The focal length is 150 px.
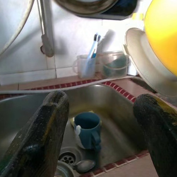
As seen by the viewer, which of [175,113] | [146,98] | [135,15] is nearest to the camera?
[175,113]

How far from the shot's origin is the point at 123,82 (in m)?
0.530

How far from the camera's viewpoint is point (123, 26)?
595 millimetres

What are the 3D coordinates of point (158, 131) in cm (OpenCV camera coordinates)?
(3.4, 2.1, 7.1)

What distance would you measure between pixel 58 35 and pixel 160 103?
0.493m

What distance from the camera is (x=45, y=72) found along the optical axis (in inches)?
21.43

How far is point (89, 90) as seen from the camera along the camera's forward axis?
53.4 centimetres

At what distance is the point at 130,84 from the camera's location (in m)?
0.517

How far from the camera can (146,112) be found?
0.282 feet

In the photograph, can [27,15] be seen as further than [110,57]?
No

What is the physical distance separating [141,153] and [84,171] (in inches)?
8.11

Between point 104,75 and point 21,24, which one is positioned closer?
point 21,24

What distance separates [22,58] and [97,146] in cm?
36.7

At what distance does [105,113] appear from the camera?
553 mm

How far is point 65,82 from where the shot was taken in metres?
0.531

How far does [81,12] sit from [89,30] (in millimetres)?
84

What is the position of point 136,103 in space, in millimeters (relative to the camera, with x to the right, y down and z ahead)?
(33, 10, 101)
